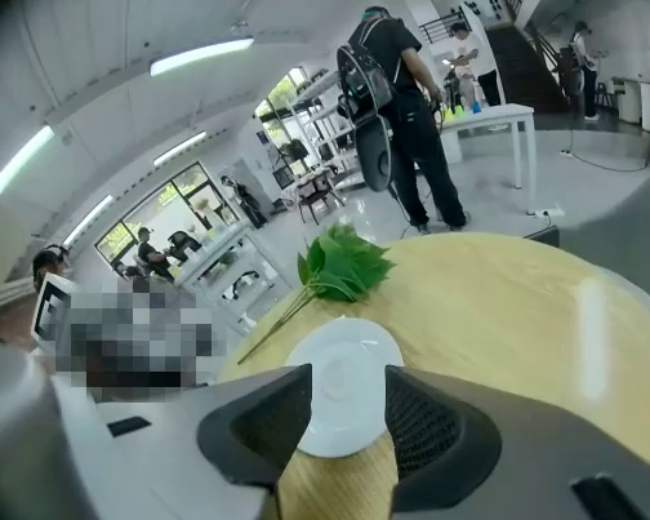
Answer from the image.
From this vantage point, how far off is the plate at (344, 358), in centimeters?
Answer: 21 cm
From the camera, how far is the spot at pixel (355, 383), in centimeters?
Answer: 18 cm
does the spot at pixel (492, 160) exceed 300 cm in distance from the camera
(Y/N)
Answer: N
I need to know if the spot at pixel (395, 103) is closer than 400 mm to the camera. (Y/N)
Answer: N
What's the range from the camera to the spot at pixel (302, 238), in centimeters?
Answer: 277 cm
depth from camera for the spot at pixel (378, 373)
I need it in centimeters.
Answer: 17 cm
